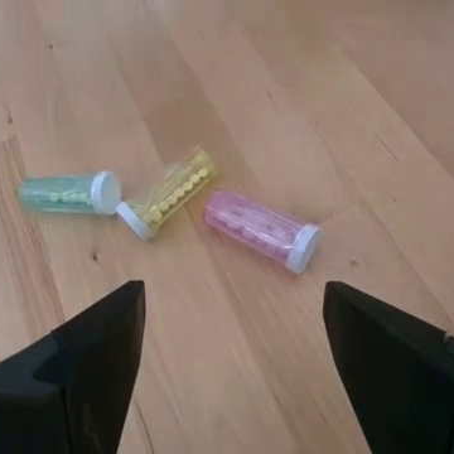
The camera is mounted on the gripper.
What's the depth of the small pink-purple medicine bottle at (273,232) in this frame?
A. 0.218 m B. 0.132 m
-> A
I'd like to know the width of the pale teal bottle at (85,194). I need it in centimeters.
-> 2.2 cm
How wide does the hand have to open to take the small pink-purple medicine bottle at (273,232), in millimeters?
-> 23 mm
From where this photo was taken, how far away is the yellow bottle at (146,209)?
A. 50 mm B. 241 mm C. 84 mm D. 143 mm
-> B
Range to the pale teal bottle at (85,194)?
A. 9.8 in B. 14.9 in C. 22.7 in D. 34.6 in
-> A
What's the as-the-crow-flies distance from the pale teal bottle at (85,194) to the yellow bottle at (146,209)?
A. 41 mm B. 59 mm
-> A
